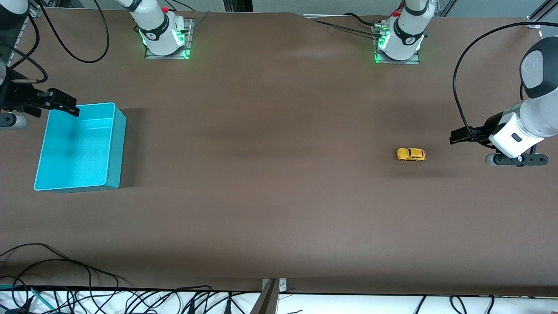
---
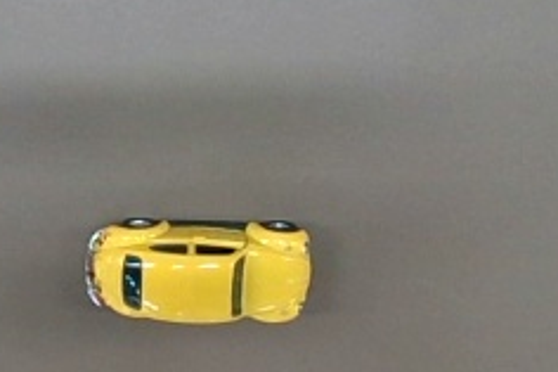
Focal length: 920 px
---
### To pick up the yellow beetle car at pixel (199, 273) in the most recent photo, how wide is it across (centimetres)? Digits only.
4.9

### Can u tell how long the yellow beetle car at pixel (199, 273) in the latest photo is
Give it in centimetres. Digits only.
10.8

